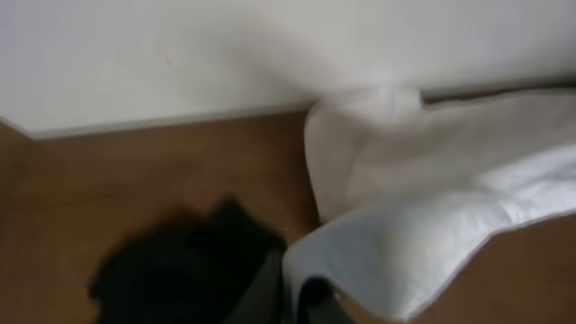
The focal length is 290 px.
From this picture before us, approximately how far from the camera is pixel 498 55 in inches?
17.63

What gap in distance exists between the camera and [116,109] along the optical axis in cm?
51.0

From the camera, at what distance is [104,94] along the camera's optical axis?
0.473 meters

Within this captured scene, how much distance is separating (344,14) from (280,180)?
263mm

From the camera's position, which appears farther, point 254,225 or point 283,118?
point 283,118

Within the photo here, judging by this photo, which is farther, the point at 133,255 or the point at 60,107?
the point at 60,107

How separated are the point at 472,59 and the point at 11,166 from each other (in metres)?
0.820

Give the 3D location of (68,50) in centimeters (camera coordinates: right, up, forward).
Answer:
(-29.7, 15.0, 38.8)

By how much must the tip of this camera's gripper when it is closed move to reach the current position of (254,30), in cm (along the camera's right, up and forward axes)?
(-4.6, 20.6, 28.4)

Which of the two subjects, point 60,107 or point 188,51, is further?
point 60,107

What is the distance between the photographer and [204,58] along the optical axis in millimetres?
419

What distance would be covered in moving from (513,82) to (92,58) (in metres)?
0.681

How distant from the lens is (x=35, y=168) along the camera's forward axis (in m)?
0.551

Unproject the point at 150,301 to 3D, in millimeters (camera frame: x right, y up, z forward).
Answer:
(-176, -174, 365)

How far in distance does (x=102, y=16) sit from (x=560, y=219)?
0.674 meters

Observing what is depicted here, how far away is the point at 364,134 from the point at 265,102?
0.598 feet

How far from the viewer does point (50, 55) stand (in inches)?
15.45

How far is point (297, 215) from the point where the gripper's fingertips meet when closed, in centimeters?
37.1

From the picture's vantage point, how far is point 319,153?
1.648 ft

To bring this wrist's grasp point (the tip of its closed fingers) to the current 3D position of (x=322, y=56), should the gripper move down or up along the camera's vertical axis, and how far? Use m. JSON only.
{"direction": "up", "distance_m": 0.190}

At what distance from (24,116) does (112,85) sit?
201 mm

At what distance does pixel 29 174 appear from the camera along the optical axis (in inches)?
21.53

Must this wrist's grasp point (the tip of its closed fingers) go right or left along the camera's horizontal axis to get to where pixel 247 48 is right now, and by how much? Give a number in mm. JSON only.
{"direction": "left", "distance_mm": 58}

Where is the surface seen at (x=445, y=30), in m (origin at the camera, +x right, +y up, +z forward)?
(0.213, 0.182, 0.398)

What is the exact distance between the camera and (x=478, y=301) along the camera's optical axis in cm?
38.9
